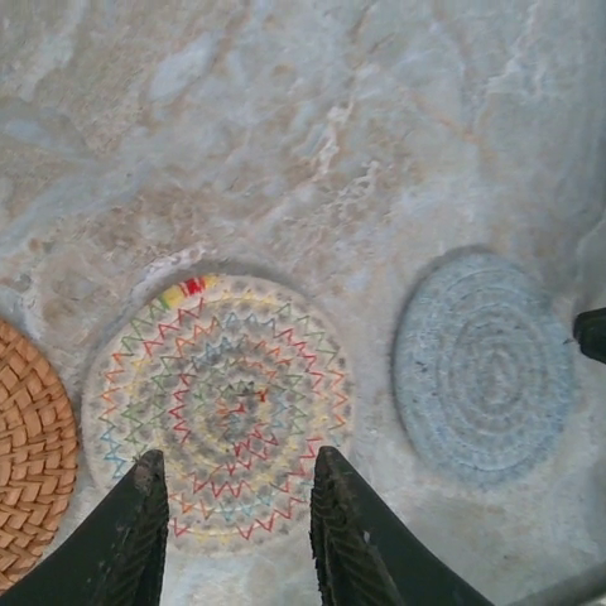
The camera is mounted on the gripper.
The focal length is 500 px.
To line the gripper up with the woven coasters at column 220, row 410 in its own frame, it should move 0.3 inches to the left and 1.8 inches down.
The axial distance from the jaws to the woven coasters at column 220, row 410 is 3.0 inches.
